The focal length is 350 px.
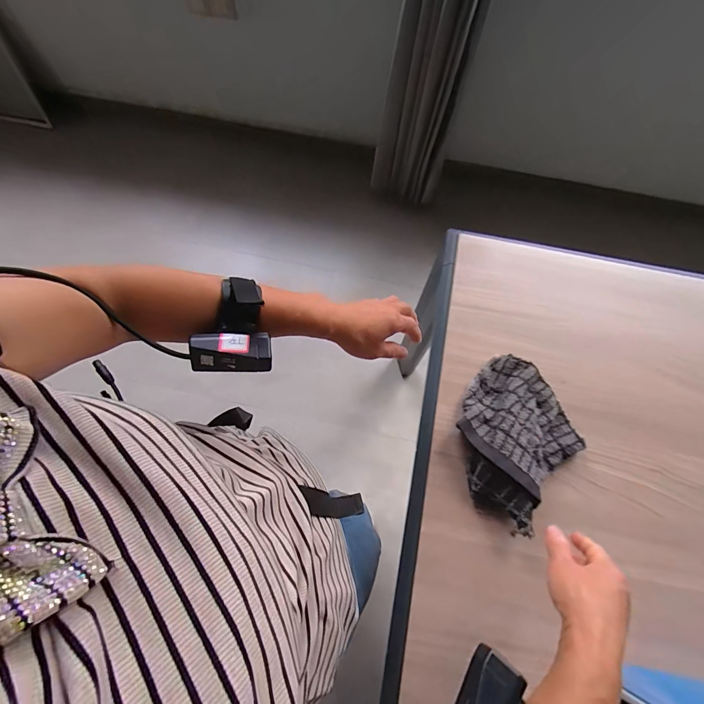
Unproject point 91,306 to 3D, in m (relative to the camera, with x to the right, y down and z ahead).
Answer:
(-0.192, -0.033, 0.259)

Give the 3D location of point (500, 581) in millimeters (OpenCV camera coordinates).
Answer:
(184, 285, 437)

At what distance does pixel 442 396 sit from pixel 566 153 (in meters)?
1.372

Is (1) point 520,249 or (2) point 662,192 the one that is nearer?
(1) point 520,249

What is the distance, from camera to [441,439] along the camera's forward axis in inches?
19.29

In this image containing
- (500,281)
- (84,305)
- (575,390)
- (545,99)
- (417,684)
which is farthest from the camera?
(545,99)

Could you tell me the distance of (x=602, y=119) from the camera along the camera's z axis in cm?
124.4

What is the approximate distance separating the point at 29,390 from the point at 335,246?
73.73 inches

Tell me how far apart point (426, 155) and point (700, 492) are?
117.9 cm

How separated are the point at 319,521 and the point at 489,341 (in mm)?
365

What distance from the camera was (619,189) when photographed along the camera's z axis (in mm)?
1443

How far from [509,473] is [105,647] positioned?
415 mm

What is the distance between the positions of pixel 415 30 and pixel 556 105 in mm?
575

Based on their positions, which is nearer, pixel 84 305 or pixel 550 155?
pixel 84 305

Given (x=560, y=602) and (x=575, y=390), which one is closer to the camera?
(x=560, y=602)

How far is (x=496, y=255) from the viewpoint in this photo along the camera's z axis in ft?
1.942

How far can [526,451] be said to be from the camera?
1.454ft

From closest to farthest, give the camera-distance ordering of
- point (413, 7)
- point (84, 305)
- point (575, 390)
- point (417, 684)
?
point (84, 305) → point (417, 684) → point (575, 390) → point (413, 7)

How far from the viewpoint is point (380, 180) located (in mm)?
1410

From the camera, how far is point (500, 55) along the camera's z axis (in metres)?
0.994

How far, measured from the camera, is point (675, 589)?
426mm

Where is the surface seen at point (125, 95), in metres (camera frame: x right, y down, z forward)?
(-0.873, -0.989, 1.363)

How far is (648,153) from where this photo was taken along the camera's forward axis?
52.31 inches
